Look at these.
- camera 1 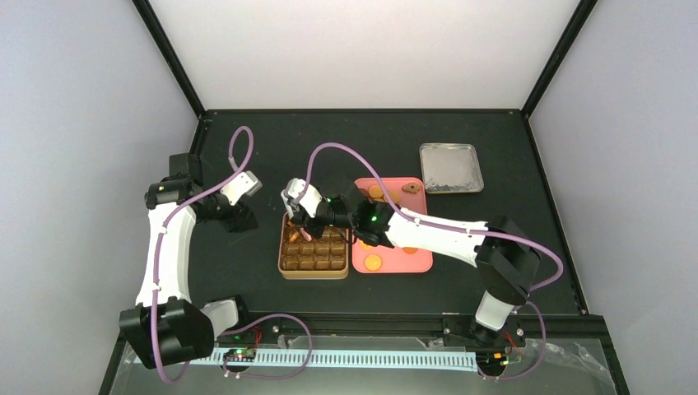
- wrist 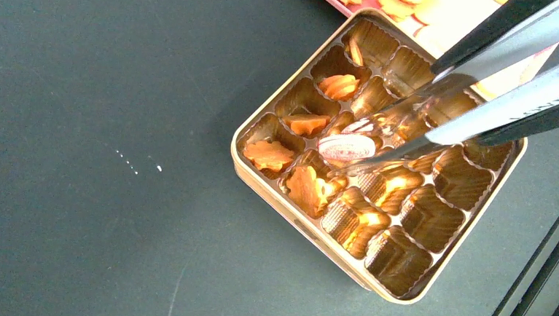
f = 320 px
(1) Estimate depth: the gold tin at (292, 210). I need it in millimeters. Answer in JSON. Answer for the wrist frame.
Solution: {"estimate_mm": 233}
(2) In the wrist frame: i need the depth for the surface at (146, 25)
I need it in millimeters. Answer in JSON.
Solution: {"estimate_mm": 312}
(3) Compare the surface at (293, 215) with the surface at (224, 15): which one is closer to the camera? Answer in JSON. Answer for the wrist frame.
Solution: {"estimate": "surface at (293, 215)"}
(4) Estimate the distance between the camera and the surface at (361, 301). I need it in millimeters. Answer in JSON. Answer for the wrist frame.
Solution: {"estimate_mm": 273}
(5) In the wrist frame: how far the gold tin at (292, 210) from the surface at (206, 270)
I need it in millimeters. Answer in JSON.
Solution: {"estimate_mm": 98}
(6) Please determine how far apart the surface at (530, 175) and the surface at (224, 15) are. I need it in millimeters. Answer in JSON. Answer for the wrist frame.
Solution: {"estimate_mm": 344}
